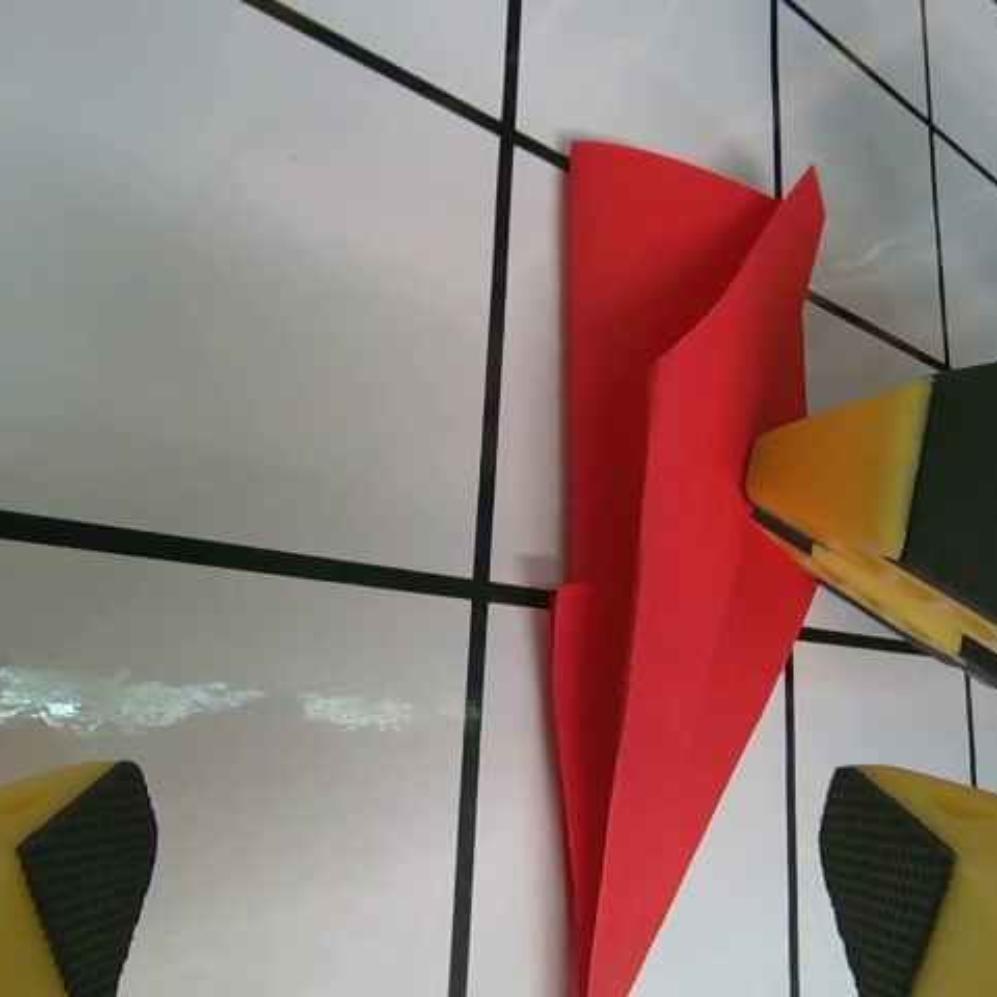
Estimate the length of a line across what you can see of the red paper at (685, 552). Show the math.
Actual size ~ 17.4 cm
Edge pixels: (673, 894), (699, 170)
Apparent size = sqrt((699 - 673)**2 + (894 - 170)**2) = 724 px
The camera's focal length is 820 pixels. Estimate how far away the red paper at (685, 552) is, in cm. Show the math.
Depth = focal length * actual size / apparent size = 820 * 17.4 / 724 = 19.7 cm
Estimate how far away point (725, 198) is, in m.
0.217
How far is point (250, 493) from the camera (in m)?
0.133
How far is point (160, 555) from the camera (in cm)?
12.4
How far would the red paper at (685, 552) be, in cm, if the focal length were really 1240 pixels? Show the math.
Depth = focal length * actual size / apparent size = 1240 * 17.4 / 724 = 29.8 cm
